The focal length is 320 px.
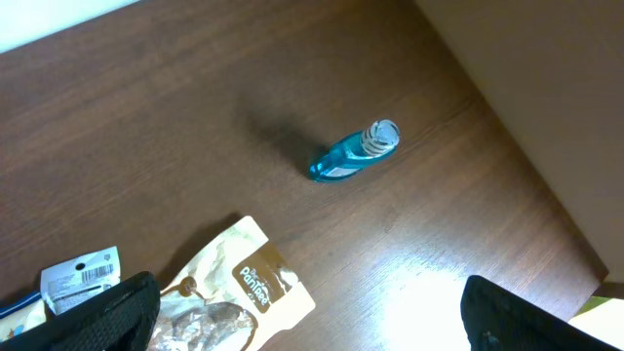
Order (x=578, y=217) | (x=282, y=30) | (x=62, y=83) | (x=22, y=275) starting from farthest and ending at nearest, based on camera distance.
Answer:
(x=578, y=217) > (x=282, y=30) > (x=62, y=83) > (x=22, y=275)

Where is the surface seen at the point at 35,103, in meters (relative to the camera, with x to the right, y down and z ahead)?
(-0.358, -0.093, 0.409)

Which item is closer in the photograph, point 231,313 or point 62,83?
point 231,313

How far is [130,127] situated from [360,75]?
35.9cm

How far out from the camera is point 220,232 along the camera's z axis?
1.401 ft

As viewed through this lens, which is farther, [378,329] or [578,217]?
[578,217]

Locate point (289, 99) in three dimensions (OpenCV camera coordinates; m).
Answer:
(-0.031, -0.116, 0.490)

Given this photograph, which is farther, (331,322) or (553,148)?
(553,148)

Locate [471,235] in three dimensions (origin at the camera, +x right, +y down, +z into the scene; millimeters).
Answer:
(265, 99, 515)

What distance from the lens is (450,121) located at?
553 millimetres

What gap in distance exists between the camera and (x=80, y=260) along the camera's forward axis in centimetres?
37.8

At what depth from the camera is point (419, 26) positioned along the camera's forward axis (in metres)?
0.582

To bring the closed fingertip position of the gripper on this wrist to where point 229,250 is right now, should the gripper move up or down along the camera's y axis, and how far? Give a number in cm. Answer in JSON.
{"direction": "down", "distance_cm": 5.9}

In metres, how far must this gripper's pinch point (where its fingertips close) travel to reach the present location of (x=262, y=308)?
0.333

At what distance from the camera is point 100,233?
39.5 centimetres

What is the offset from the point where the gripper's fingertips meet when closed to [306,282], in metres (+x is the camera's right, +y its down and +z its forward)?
(-0.003, 0.115, 0.345)

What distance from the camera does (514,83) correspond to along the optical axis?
0.528 m

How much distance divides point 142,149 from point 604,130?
65.6 centimetres

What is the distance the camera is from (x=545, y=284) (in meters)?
0.527

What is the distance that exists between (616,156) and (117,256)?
70.3 centimetres

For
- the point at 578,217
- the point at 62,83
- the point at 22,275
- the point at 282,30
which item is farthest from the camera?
the point at 578,217

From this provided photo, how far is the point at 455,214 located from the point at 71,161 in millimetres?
564

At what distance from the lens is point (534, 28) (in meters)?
0.461

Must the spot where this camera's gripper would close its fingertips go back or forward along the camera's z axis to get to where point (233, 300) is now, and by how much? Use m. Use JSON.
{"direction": "forward", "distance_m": 0.288}

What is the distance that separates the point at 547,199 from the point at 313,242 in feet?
1.448

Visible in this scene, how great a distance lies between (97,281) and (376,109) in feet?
1.494

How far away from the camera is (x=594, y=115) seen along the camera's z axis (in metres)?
0.456
